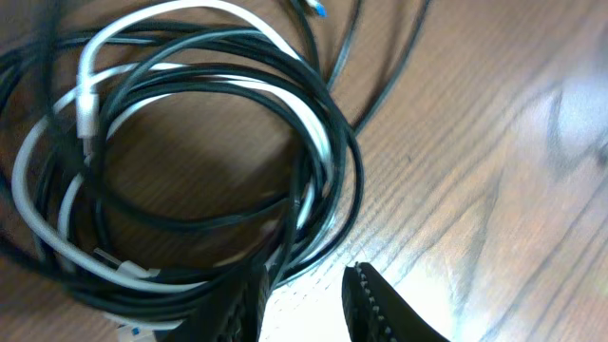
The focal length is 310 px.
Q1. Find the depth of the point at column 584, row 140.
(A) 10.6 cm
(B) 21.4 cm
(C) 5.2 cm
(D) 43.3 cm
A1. (B) 21.4 cm

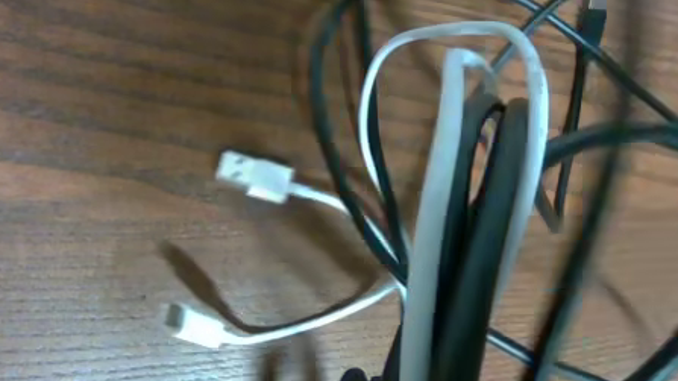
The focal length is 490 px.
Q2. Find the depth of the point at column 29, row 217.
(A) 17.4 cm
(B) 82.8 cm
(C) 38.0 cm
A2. (A) 17.4 cm

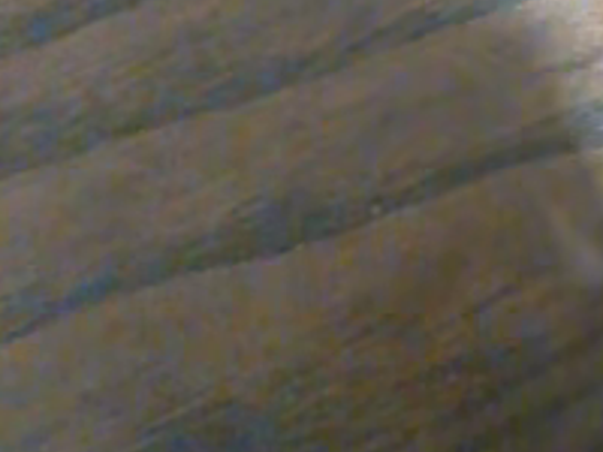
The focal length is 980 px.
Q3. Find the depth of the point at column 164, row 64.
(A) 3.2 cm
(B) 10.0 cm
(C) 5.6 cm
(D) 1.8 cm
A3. (B) 10.0 cm

